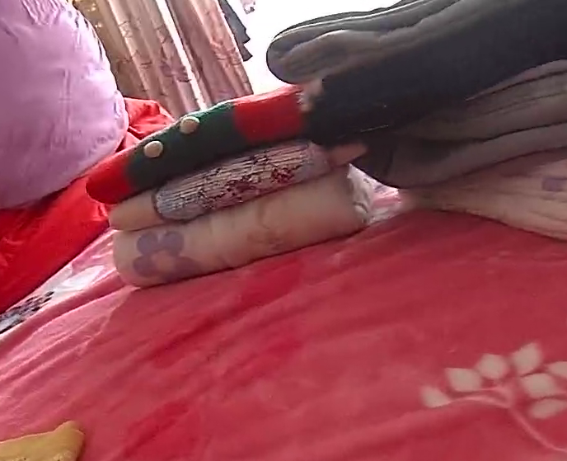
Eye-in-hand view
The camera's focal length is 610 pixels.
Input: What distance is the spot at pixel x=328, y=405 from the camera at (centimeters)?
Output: Roughly 26.2 cm from the viewpoint.
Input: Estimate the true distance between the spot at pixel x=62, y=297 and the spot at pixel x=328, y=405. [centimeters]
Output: It comes to 41.8 cm.
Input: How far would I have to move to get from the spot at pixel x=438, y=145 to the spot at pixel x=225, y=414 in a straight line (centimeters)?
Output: My estimate is 21.2 cm.
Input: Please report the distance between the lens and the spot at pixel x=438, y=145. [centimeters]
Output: It's roughly 38.0 cm from the lens.
